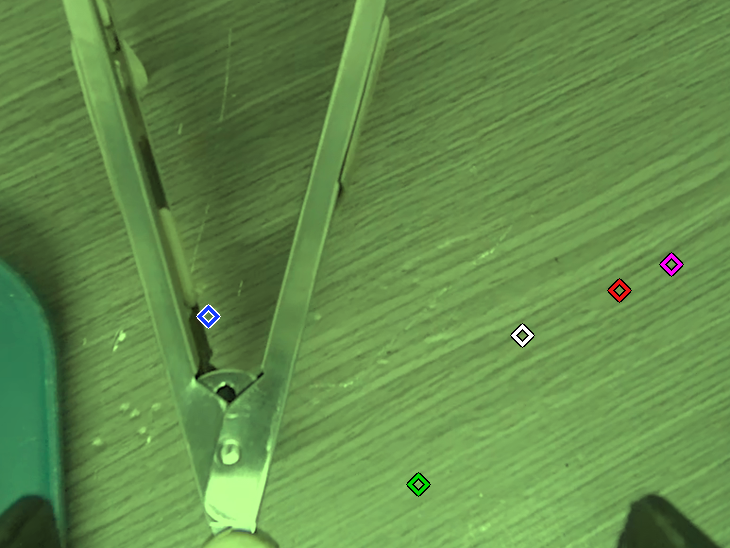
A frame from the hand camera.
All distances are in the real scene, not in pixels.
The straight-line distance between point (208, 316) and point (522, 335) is 10cm.
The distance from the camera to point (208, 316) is 19cm.
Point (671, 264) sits 21cm from the camera.
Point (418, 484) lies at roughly 20cm from the camera.
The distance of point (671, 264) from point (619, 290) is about 2cm.
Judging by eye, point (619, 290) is 21cm from the camera.
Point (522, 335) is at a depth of 20cm.
